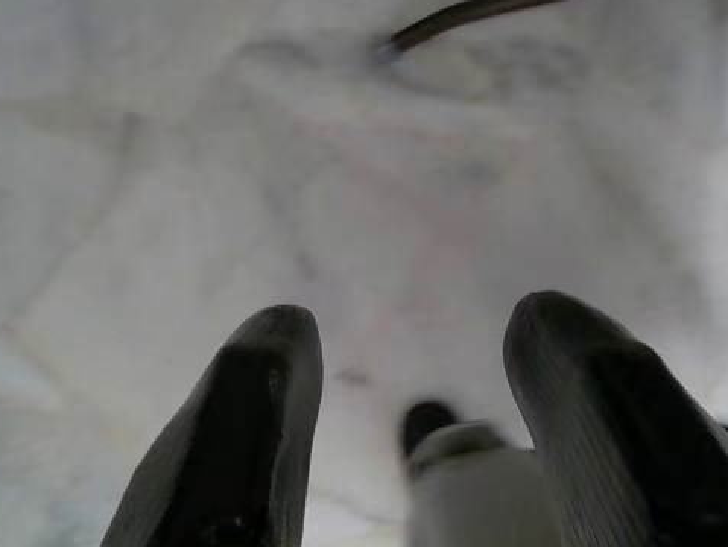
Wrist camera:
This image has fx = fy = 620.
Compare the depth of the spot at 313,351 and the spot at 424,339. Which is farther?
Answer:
the spot at 424,339
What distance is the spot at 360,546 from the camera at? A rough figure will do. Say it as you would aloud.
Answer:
twenty-four inches
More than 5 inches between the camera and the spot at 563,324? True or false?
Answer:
false
